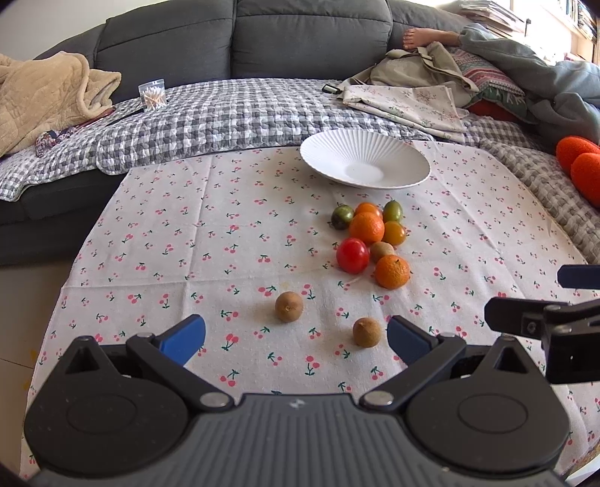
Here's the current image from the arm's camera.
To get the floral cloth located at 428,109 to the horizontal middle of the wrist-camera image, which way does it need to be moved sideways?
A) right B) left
B) left
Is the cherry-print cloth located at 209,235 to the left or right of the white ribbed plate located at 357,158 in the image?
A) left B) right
A) left
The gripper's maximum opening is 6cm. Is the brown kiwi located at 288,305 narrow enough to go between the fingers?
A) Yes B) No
A) Yes
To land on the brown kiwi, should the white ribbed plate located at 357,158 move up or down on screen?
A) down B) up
A) down
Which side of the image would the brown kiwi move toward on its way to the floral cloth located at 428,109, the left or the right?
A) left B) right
B) right
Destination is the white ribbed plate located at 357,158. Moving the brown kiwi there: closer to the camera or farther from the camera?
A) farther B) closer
A) farther
